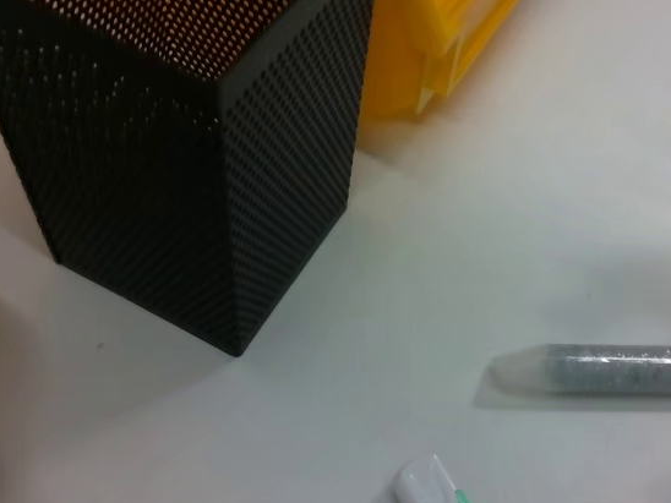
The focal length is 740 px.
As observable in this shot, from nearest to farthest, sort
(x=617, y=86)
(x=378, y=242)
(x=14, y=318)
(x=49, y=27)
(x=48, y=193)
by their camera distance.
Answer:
(x=49, y=27) < (x=48, y=193) < (x=14, y=318) < (x=378, y=242) < (x=617, y=86)

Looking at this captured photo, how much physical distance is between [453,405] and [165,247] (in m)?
0.095

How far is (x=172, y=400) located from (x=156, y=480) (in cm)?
2.3

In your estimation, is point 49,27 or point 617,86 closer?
point 49,27

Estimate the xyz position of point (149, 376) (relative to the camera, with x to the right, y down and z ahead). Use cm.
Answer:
(-5.4, 3.7, 22.0)

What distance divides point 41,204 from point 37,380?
5.1 centimetres

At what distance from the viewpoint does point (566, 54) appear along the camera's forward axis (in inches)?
12.58

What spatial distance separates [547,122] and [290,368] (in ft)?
0.483

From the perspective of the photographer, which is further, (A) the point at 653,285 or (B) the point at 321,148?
(A) the point at 653,285

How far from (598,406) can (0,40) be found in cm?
18.6

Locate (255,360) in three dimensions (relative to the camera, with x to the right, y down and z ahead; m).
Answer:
(-0.024, 0.033, 0.225)

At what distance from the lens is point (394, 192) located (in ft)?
0.879

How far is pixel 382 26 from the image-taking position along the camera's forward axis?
0.753 feet

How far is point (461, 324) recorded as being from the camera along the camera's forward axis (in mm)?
237

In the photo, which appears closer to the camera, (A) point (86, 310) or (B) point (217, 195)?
(B) point (217, 195)

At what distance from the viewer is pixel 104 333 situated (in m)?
0.227

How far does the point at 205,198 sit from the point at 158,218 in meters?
0.023

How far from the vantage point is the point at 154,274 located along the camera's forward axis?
21.0cm

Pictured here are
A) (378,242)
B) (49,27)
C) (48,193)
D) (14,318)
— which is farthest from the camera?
(378,242)

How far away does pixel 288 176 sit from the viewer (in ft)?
0.634

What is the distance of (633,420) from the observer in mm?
222

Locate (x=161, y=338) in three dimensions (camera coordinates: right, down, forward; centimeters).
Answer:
(-5.3, 2.7, 22.7)

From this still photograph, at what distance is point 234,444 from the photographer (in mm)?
209
